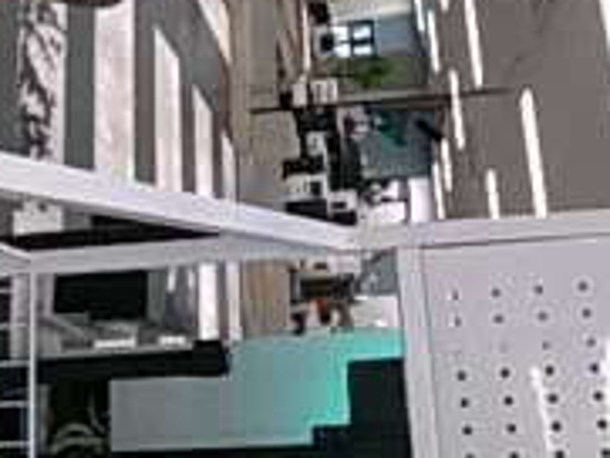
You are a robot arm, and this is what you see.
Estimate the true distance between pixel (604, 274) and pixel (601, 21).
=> 4.64 m
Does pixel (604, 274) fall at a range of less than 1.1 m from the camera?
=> Yes
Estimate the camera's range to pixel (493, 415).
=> 0.44 m
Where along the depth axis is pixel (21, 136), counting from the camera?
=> 2.59 m
